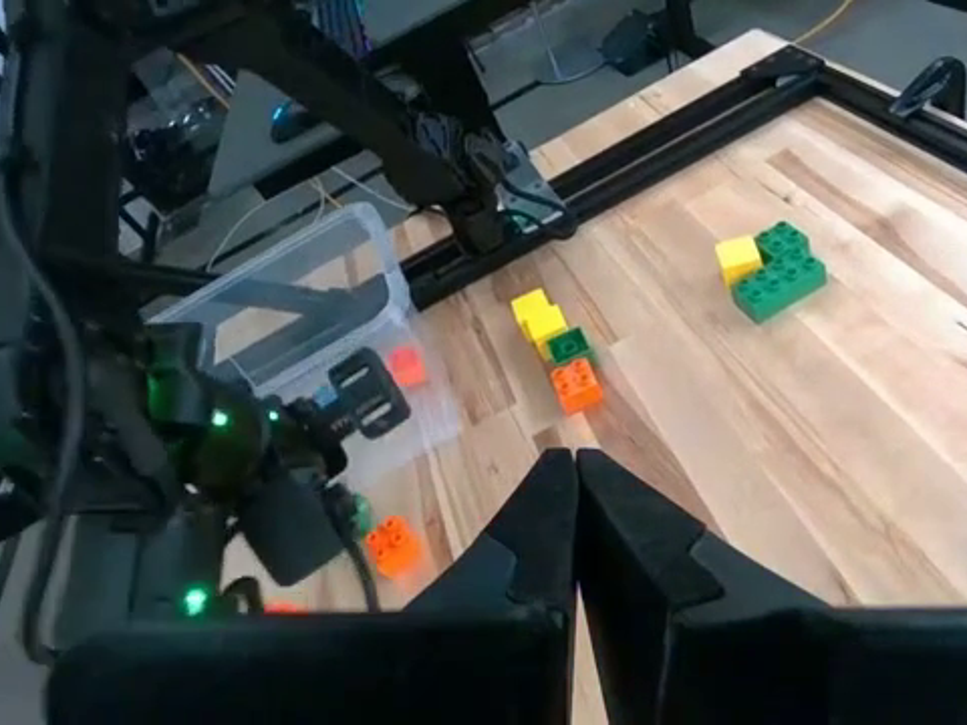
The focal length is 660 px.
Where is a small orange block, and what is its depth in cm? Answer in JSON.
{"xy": [391, 540], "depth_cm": 48.4}
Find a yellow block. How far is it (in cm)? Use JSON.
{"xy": [736, 252], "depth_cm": 52.4}
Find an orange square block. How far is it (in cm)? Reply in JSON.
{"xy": [405, 359], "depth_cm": 47.6}
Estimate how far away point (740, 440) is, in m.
0.450
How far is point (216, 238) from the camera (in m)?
3.058
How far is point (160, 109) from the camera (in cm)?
310.9
